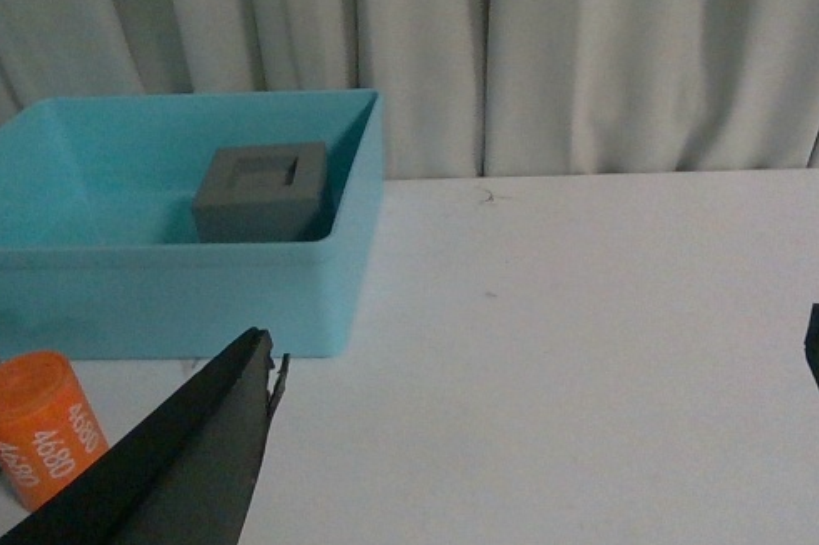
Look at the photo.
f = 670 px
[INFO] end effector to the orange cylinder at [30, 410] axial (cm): 15
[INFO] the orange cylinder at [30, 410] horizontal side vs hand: left
